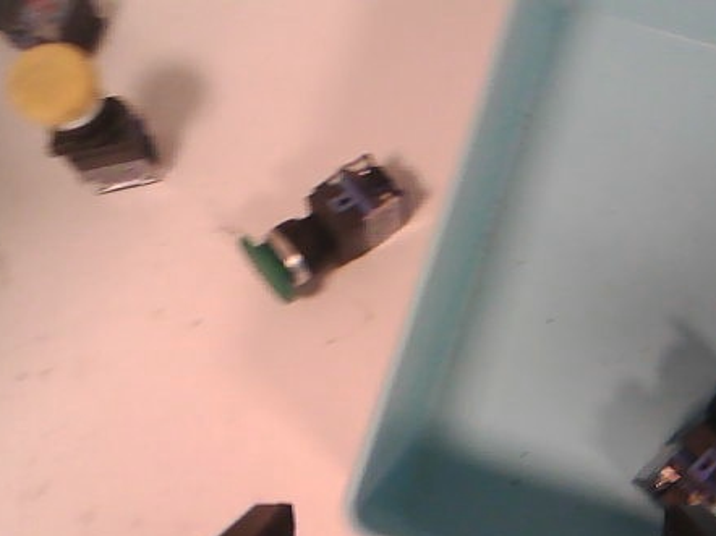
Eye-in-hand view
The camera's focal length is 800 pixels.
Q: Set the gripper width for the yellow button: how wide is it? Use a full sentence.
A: The physical width of the yellow button comes out to 3.9 cm.
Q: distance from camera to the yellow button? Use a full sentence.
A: The range from the camera to the yellow button is 34.9 cm.
